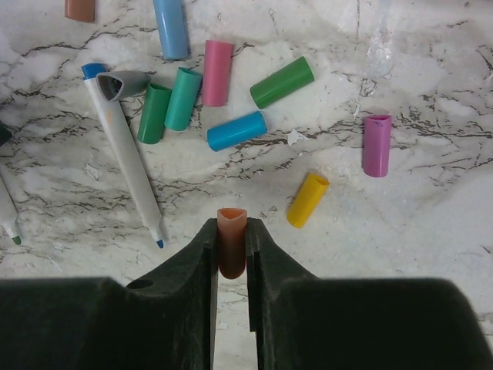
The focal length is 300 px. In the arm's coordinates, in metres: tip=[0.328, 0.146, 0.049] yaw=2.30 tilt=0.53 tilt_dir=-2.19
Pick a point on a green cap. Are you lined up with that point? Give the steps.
Green cap: at (151, 129)
Spot straight below the gripper: (234, 223)
Offset right in the picture ≈ -0.047 m
Offset up in the picture ≈ 0.042 m
Picture right, in the arm's axes = (cos(yaw), sin(yaw)) = (cos(2.30), sin(2.30)) = (-0.666, 0.746)
Picture up, in the arm's axes = (-sin(yaw), cos(yaw)) = (-0.746, -0.666)
Move = offset right × picture right + offset up × picture up = -0.047 × (-0.666, 0.746) + 0.042 × (-0.746, -0.666) = (0.000, -0.063) m
New position = tip + move = (0.328, 0.146) + (0.000, -0.063) = (0.328, 0.083) m
Length of the move = √(0.000² + (-0.063)²) = 0.063 m
Lined up (within 0.02 m)? 0.063 ≥ 0.02, so no
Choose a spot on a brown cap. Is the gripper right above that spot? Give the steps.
Brown cap: at (82, 15)
Spot straight below the gripper: (234, 223)
Offset right in the picture ≈ -0.077 m
Offset up in the picture ≈ 0.096 m
Picture right, in the arm's axes = (cos(yaw), sin(yaw)) = (cos(2.30), sin(2.30)) = (-0.666, 0.746)
Picture up, in the arm's axes = (-sin(yaw), cos(yaw)) = (-0.746, -0.666)
Move = offset right × picture right + offset up × picture up = -0.077 × (-0.666, 0.746) + 0.096 × (-0.746, -0.666) = (-0.020, -0.121) m
New position = tip + move = (0.328, 0.146) + (-0.020, -0.121) = (0.308, 0.025) m
Length of the move = √((-0.020)² + (-0.121)²) = 0.123 m
Lined up (within 0.02 m)? 0.123 ≥ 0.02, so no
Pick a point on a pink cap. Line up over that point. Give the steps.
Pink cap: at (214, 86)
Spot straight below the gripper: (234, 223)
Offset right in the picture ≈ -0.012 m
Offset up in the picture ≈ 0.063 m
Picture right, in the arm's axes = (cos(yaw), sin(yaw)) = (cos(2.30), sin(2.30)) = (-0.666, 0.746)
Picture up, in the arm's axes = (-sin(yaw), cos(yaw)) = (-0.746, -0.666)
Move = offset right × picture right + offset up × picture up = -0.012 × (-0.666, 0.746) + 0.063 × (-0.746, -0.666) = (-0.039, -0.051) m
New position = tip + move = (0.328, 0.146) + (-0.039, -0.051) = (0.289, 0.095) m
Length of the move = √((-0.039)² + (-0.051)²) = 0.064 m
Lined up before the move (within 0.02 m)? 0.064 ≥ 0.02, so no
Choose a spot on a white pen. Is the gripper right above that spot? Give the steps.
White pen: at (110, 113)
Spot straight below the gripper: (234, 223)
Offset right in the picture ≈ -0.069 m
Offset up in the picture ≈ 0.049 m
Picture right, in the arm's axes = (cos(yaw), sin(yaw)) = (cos(2.30), sin(2.30)) = (-0.666, 0.746)
Picture up, in the arm's axes = (-sin(yaw), cos(yaw)) = (-0.746, -0.666)
Move = offset right × picture right + offset up × picture up = -0.069 × (-0.666, 0.746) + 0.049 × (-0.746, -0.666) = (0.009, -0.084) m
New position = tip + move = (0.328, 0.146) + (0.009, -0.084) = (0.337, 0.062) m
Length of the move = √(0.009² + (-0.084)²) = 0.084 m
Lined up (within 0.02 m)? 0.084 ≥ 0.02, so no
